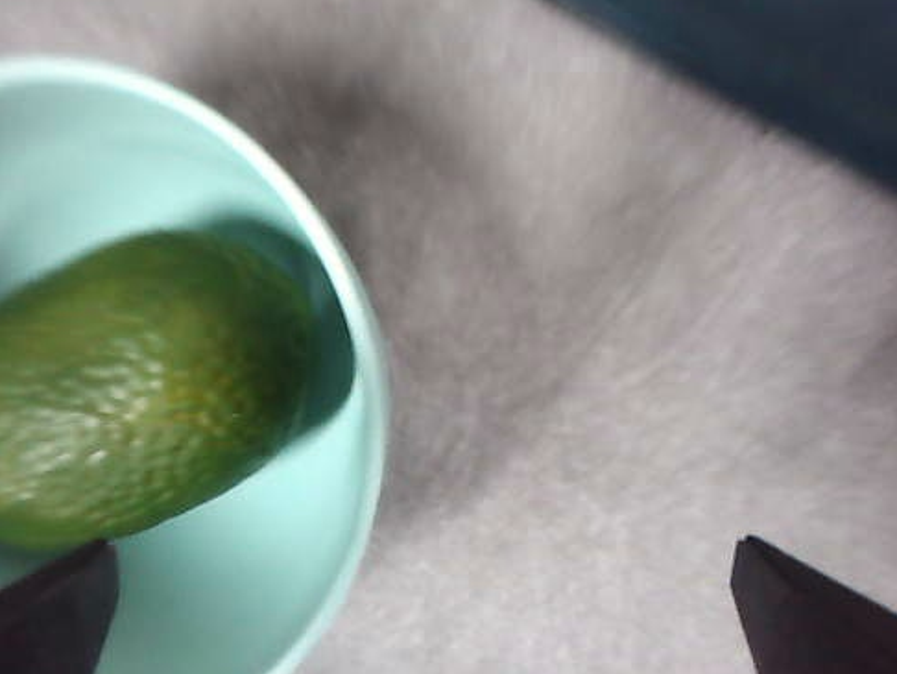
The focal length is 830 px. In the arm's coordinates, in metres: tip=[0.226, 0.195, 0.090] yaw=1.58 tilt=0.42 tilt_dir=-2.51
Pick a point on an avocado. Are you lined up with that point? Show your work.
Avocado: at (115, 409)
Where the gripper would land: (500, 490)
Gap right in the image ≈ -0.054 m
Gap up in the image ≈ 0.020 m
Image right, in the arm's axes = (cos(yaw), sin(yaw)) = (cos(1.58), sin(1.58)) = (-0.009, 1.000)
Image up, in the arm's axes = (-sin(yaw), cos(yaw)) = (-1.000, -0.009)
Move = gap right · image right + gap up · image up = -0.054 · (-0.009, 1.000) + 0.020 · (-1.000, -0.009) = (-0.020, -0.054) m
Target = tip + move = (0.226, 0.195) + (-0.020, -0.054) = (0.206, 0.141) m
Distance to move = √((-0.020)² + (-0.054)²) = 0.058 m
Lined up (within 0.02 m)? 0.058 ≥ 0.02, so no
